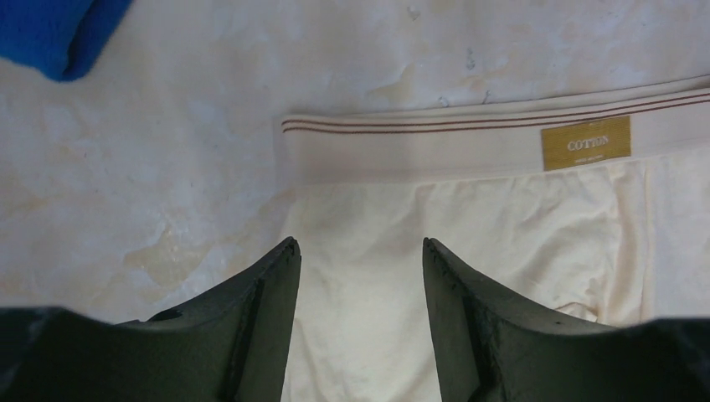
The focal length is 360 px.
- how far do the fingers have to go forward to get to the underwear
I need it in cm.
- Around 6.1 cm
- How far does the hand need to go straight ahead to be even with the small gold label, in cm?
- Around 7.6 cm
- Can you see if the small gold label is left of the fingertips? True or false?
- False
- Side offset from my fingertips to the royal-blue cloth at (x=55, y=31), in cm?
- Left 11.8 cm
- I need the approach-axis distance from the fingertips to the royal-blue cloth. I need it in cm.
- Around 5.8 cm
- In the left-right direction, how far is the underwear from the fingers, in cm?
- Right 11.3 cm
